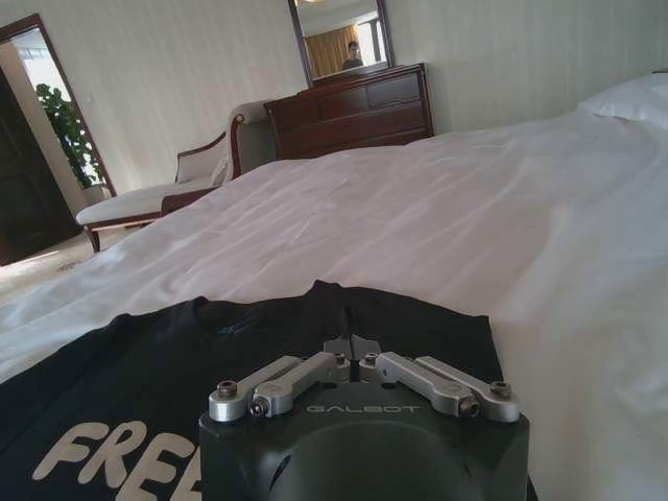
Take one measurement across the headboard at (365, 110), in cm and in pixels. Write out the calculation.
Actual span ≈ 111.8 cm
Edge pixels: (271, 124), (428, 101)
Apparent span = √((428 - 271)² + (124 - 101)²) = 159 px
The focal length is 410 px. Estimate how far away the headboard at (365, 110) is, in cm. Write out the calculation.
Depth = focal length × actual span / apparent span = 410 × 111.8 / 159 = 288.3 cm
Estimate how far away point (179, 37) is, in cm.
337.5
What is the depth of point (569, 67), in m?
2.77
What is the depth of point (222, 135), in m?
3.57
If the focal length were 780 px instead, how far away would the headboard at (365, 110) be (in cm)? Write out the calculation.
Depth = focal length × actual span / apparent span = 780 × 111.8 / 159 = 548.5 cm
